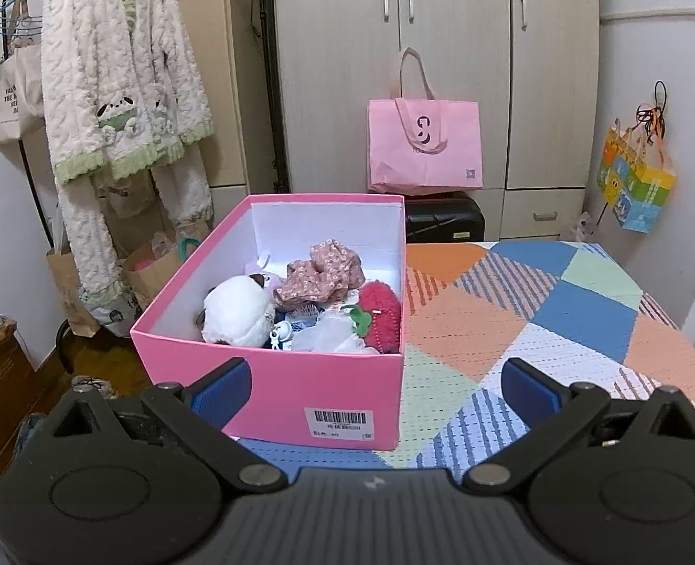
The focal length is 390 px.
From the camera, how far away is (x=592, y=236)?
1183mm

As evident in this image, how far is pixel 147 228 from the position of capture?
1291 millimetres

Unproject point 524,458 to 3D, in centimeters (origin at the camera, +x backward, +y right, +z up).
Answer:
(-6.2, 3.2, -3.3)

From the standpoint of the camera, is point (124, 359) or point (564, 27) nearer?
point (564, 27)

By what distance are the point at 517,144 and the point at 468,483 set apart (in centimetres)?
127.2

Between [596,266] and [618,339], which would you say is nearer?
[618,339]

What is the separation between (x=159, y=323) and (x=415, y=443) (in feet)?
0.758

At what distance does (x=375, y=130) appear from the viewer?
1006mm

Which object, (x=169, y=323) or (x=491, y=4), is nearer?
(x=169, y=323)

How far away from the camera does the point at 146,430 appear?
84mm

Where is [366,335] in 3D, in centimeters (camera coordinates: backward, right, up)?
(-34.1, 1.7, -4.6)

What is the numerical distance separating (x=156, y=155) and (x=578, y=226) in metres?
1.375

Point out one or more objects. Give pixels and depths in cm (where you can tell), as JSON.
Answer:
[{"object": "white barcode sticker", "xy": [339, 422], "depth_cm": 27.4}, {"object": "pink box", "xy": [284, 392], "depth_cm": 26.2}, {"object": "beige tote bag", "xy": [14, 98]}, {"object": "pink tote bag", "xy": [424, 146], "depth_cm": 100.3}]

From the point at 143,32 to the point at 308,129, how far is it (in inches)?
22.47

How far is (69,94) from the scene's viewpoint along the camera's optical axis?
605 mm

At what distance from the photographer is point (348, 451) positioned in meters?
0.293

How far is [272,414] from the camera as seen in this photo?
10.99 inches

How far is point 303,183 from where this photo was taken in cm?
116.6
